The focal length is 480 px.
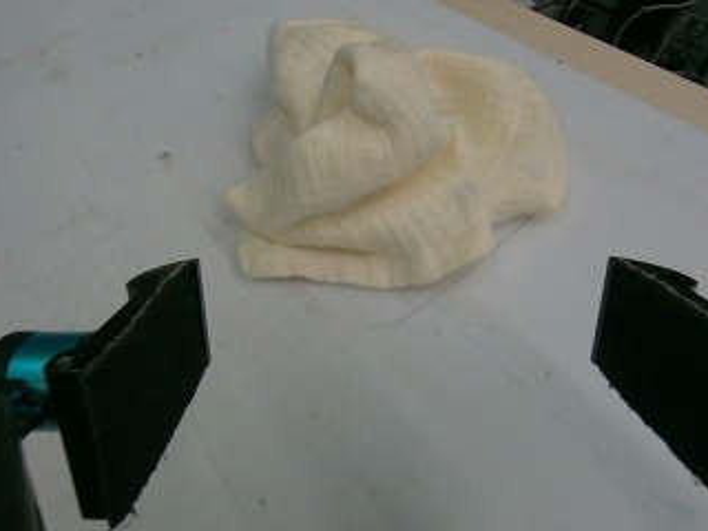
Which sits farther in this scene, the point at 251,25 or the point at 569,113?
the point at 251,25

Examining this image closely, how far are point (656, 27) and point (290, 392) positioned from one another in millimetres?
1660

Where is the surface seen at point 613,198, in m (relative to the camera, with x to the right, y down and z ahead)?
(0.134, -0.035, 0.249)

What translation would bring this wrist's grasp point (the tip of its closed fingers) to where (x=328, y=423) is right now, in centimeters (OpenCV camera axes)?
(-1.7, 5.1, 6.7)

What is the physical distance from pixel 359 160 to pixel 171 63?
0.202 meters

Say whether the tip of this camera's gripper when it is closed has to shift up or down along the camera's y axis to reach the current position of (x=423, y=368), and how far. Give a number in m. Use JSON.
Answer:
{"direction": "down", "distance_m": 0.033}

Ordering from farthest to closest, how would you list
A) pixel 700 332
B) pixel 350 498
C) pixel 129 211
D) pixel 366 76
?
pixel 129 211 → pixel 366 76 → pixel 350 498 → pixel 700 332

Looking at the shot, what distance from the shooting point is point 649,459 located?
172 mm

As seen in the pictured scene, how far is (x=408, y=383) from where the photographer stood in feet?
0.620

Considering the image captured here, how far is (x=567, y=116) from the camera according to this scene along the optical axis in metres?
0.288

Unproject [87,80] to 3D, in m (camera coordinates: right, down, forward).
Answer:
(-0.177, -0.122, 0.314)

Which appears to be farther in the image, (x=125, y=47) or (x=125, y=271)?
(x=125, y=47)

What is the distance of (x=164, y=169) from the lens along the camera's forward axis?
0.855ft

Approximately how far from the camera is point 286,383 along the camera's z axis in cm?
18.9

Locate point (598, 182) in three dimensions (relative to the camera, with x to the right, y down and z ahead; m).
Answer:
(0.130, -0.044, 0.256)

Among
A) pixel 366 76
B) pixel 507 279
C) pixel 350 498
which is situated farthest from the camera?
pixel 507 279

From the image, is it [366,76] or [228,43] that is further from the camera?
[228,43]

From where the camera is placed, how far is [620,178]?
0.257 metres

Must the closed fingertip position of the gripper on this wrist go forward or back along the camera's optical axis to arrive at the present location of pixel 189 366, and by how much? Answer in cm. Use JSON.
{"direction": "back", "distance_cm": 2.4}

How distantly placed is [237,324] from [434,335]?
8.3 centimetres

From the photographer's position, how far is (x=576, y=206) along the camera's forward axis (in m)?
0.245

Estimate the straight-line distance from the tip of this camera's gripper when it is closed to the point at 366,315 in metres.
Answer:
0.096

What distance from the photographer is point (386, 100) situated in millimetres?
197

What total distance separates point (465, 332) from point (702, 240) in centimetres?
13.1

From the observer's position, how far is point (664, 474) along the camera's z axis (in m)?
0.169

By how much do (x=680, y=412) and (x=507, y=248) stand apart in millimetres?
155

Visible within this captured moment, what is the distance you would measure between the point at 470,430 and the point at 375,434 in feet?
0.116
